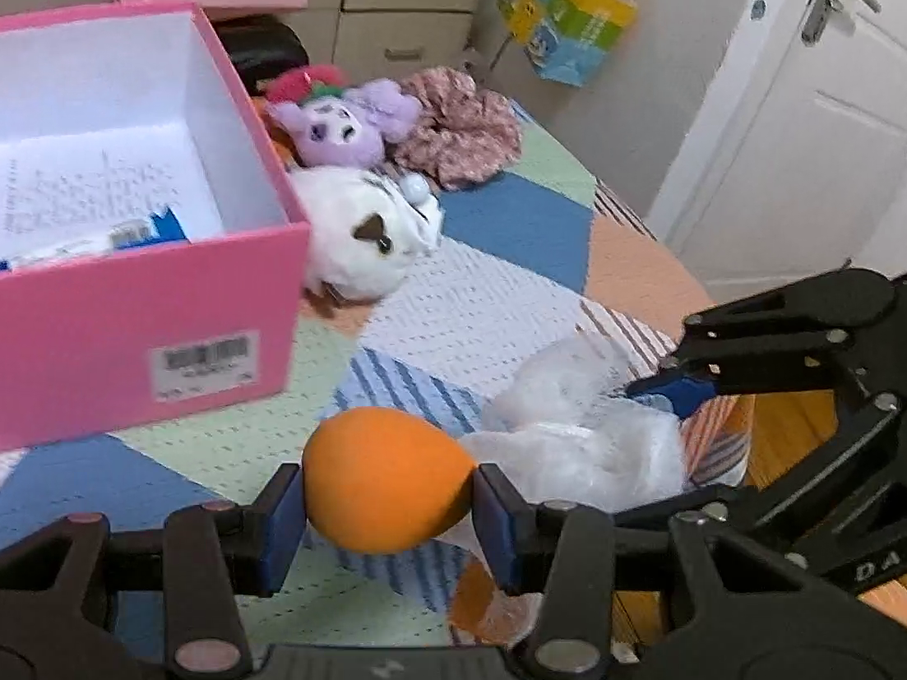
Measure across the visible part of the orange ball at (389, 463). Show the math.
Actual size ~ 3.7 cm
Endpoints: (389, 409), (389, 552)
Size in pixels = 552 - 409 = 143 px
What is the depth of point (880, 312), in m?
0.160
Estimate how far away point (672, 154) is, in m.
0.885
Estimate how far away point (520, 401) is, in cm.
19.1
